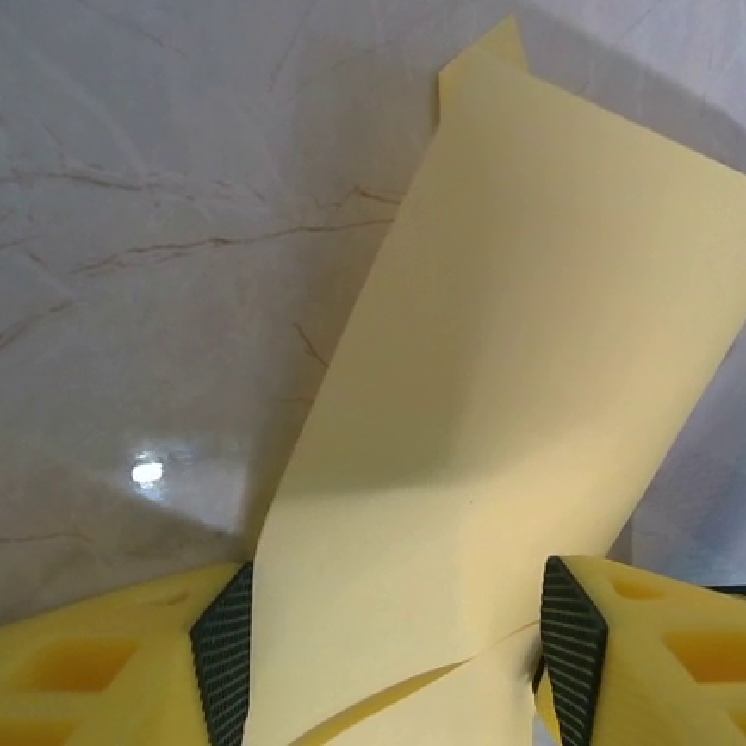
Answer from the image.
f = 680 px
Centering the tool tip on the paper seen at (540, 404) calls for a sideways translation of 2.5 cm right.
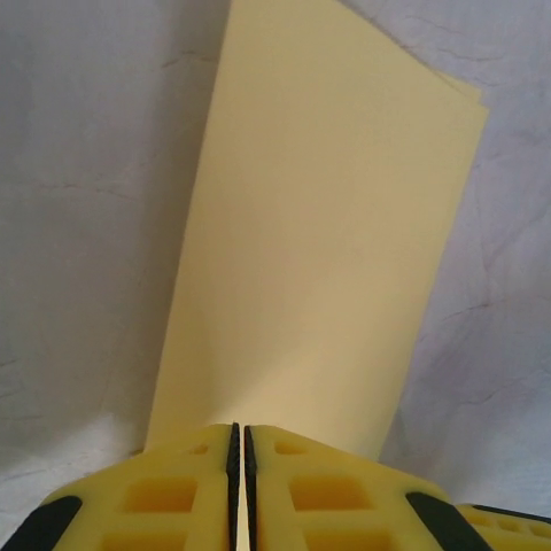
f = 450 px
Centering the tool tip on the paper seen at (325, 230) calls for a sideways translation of 2.1 cm right.
